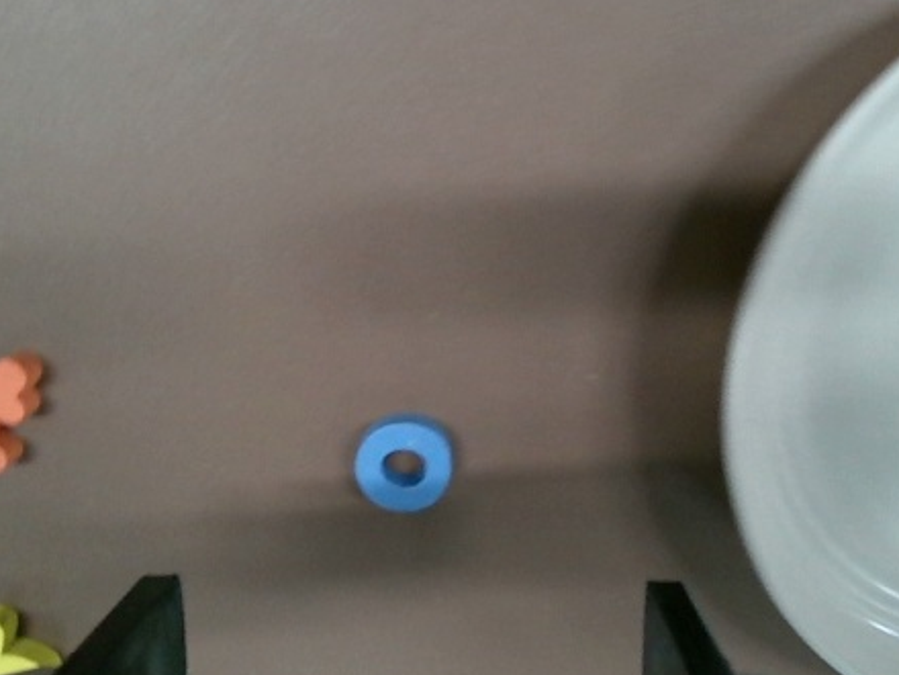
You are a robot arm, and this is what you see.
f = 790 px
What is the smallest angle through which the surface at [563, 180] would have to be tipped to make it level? 0 deg
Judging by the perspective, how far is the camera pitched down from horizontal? 74 deg
